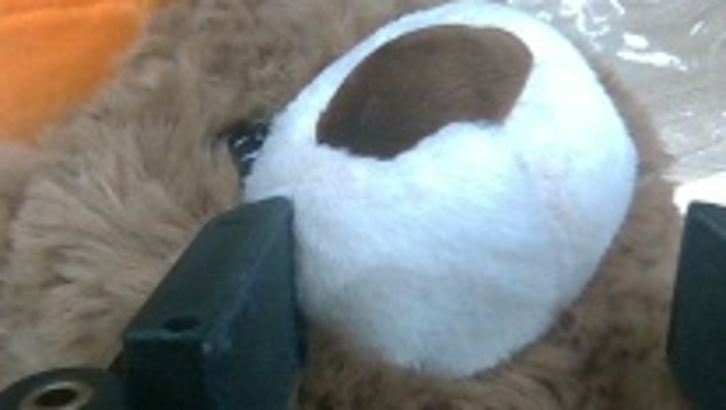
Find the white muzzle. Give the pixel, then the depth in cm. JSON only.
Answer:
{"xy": [447, 190], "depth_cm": 11.3}

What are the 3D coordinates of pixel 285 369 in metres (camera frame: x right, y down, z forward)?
(-0.009, 0.020, 0.095)

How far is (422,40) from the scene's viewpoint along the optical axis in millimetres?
108

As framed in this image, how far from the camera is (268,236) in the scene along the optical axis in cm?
9.2

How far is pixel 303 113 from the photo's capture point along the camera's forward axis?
0.374ft

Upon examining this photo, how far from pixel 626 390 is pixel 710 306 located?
0.017 meters

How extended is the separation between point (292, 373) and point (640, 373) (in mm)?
47

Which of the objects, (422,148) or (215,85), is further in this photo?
(215,85)

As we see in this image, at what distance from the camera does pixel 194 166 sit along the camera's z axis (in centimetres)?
11.9

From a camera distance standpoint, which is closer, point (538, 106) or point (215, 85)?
point (538, 106)

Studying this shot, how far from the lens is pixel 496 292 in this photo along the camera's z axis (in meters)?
0.099

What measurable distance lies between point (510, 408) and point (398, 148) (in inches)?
1.45

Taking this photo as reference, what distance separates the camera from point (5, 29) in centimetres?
16.9

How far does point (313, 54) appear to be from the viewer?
0.130m

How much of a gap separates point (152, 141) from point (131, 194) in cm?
1.1

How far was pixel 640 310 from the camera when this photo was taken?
0.347 feet

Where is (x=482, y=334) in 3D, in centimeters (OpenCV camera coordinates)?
(1.6, 1.7, 9.9)
